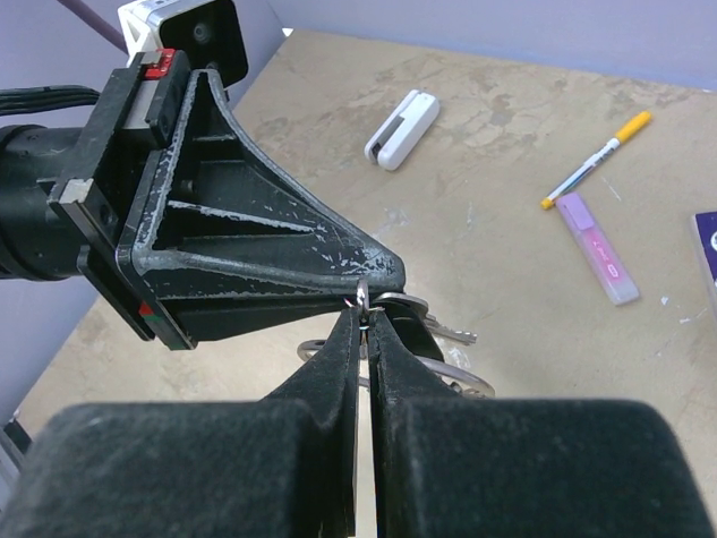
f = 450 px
- The point at column 666, row 248 and the point at column 201, row 75: which of them is farther from the lens?
- The point at column 666, row 248
- How far is the point at column 272, row 247 to the point at column 682, row 355 in millimetres? Roughly is fine. Write numbers in words.
- Three hundred sixty-four millimetres
- What's the distance from my viewpoint to the point at column 682, row 355 in millimetres? Roughly is fine. Write numbers in words.
- Three hundred fifty-two millimetres
- Tell me if the point at column 367, row 284 is farther away than the point at column 565, row 280. True or false?
- False
- Given 80 millimetres, is the point at column 272, row 247 nearer the camera than that? True or false?
- False
- need distance the point at column 201, row 75 to the point at column 367, row 284
[millimetres] Roughly is fine. Write numbers in words.
- One hundred fourteen millimetres
- Can you tell how far the point at column 366, row 264 is from the camera in millimetres? Roughly is fine. Write numbers in words.
- One hundred forty-seven millimetres
- Checking: how far is the point at column 666, row 248 from the point at column 366, row 264 in millimetres? Roughly is fine. Write numbers in words.
- Three hundred sixty-six millimetres
